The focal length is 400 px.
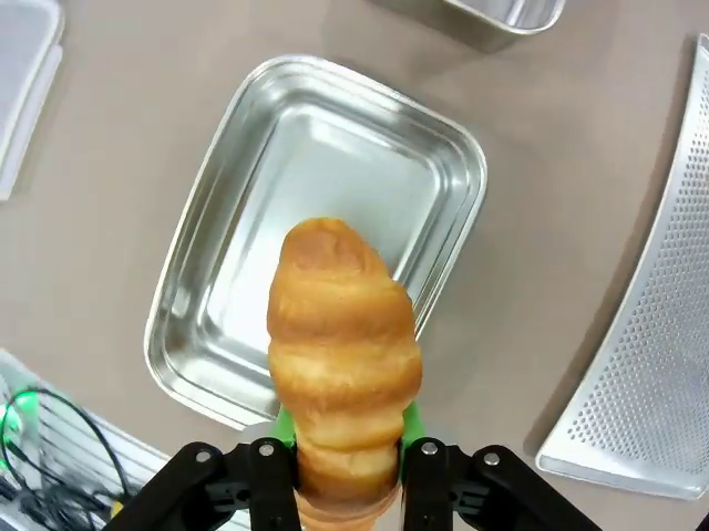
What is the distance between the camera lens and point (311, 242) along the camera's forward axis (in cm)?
10.6

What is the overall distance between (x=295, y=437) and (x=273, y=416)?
11.9 centimetres

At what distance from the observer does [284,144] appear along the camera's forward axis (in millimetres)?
221

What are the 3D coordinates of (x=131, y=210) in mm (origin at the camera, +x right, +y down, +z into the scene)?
(-147, -41, 233)

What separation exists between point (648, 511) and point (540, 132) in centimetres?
42.1

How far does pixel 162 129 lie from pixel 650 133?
34.0 cm

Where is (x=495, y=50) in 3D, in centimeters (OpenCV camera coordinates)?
(8.6, -13.8, 21.1)

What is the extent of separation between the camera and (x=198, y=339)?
234mm

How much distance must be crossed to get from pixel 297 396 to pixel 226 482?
0.030 metres

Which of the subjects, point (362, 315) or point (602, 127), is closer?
point (362, 315)

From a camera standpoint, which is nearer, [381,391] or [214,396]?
[381,391]

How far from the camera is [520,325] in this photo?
0.827 feet

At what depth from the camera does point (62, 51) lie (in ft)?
0.677

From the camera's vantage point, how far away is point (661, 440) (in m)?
0.278

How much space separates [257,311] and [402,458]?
16.0cm

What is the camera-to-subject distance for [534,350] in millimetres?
256

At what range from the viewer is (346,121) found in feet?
0.713

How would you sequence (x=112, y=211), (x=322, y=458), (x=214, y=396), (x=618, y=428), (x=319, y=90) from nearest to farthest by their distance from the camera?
(x=322, y=458), (x=319, y=90), (x=214, y=396), (x=112, y=211), (x=618, y=428)

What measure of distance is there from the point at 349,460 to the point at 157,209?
0.667 ft

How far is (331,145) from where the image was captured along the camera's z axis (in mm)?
224

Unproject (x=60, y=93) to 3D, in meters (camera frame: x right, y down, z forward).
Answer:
(-0.215, -0.131, 0.213)

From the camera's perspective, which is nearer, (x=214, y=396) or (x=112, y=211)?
(x=214, y=396)

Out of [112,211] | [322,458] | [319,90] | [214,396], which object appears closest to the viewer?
[322,458]
